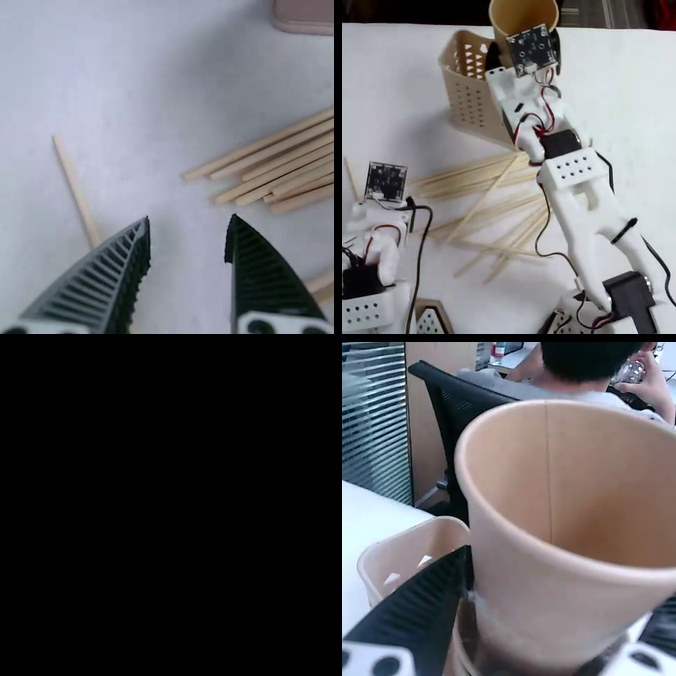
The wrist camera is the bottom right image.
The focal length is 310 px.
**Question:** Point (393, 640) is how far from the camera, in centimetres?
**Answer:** Around 8.1 centimetres.

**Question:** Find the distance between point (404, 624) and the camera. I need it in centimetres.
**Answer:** Around 8.7 centimetres.

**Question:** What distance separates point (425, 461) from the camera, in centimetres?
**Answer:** Around 131.4 centimetres.

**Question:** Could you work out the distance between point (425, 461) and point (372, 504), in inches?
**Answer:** Around 35.5 inches.

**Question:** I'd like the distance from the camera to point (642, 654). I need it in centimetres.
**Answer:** Around 7.3 centimetres.

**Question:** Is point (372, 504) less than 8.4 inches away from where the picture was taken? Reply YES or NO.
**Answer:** NO.

